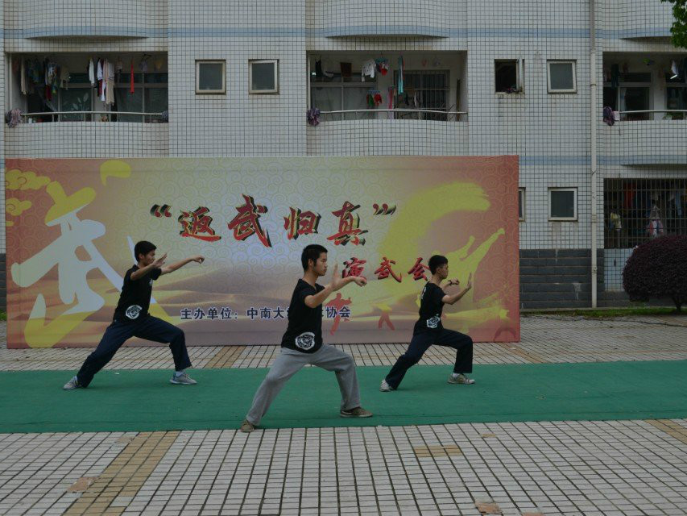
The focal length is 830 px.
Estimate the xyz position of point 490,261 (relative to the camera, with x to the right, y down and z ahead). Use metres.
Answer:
(2.23, 0.05, 12.57)

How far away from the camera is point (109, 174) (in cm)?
1249

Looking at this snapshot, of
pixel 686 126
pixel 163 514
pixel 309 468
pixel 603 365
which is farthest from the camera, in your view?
pixel 686 126

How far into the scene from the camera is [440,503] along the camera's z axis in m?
4.97

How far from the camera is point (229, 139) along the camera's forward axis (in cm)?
1924

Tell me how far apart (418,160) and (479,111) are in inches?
290

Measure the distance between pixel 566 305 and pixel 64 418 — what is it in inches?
560

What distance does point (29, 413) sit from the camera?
25.2 feet

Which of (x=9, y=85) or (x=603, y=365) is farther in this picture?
(x=9, y=85)

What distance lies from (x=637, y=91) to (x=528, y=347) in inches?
452

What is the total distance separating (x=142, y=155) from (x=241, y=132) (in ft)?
7.64

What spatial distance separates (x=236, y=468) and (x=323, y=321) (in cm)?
675

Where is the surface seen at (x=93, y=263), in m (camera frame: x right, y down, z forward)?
(-3.74, 0.08, 12.48)

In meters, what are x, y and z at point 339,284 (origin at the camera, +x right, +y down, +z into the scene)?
(-0.03, 0.21, 6.73)

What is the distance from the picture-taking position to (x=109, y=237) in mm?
12515

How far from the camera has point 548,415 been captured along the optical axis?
735cm

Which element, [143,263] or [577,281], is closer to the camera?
[143,263]

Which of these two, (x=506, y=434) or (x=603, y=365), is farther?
(x=603, y=365)

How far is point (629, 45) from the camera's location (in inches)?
776

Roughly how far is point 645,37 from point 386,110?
6446 millimetres

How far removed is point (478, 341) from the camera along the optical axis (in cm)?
1256

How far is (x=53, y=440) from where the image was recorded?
21.8ft

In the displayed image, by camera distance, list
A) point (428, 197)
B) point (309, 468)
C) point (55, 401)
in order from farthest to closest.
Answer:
point (428, 197), point (55, 401), point (309, 468)
